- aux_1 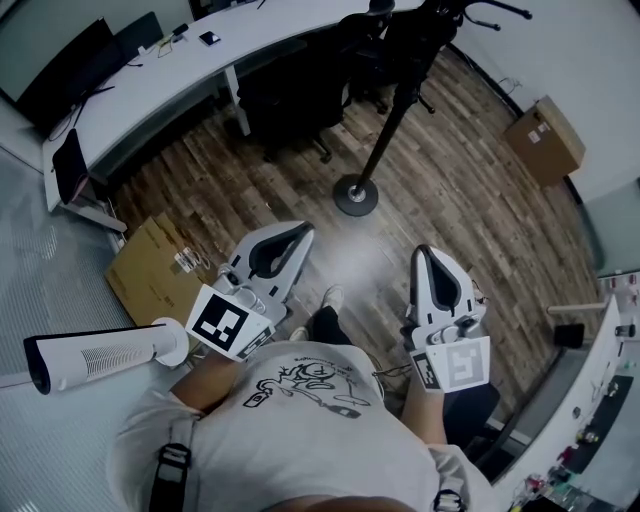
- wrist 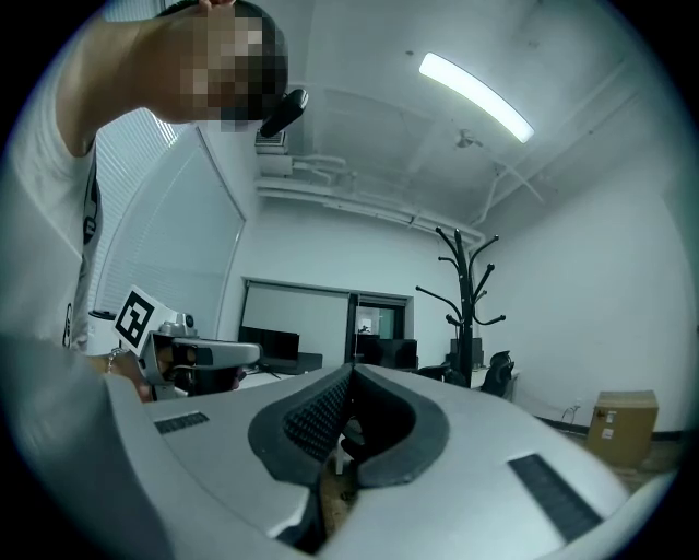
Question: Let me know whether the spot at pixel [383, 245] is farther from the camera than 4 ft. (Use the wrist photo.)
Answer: Yes.

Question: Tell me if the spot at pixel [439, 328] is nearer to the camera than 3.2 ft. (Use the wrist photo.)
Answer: No.

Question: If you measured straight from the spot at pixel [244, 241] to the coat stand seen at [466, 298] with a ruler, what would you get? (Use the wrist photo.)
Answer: The actual distance between the spot at pixel [244, 241] and the coat stand seen at [466, 298] is close to 7.4 ft.

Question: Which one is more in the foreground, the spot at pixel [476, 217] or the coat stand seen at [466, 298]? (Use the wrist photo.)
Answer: Checking the spot at pixel [476, 217] against the coat stand seen at [466, 298], the one with less depth is the coat stand seen at [466, 298].

